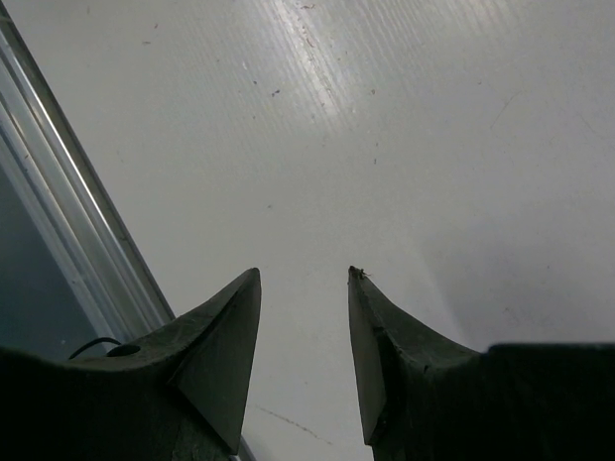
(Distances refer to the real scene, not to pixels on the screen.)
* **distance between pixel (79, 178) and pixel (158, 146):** 10 cm.
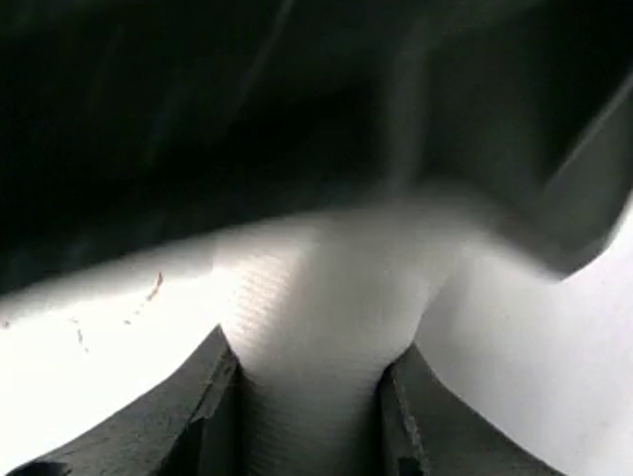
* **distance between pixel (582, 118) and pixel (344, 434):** 6 cm.
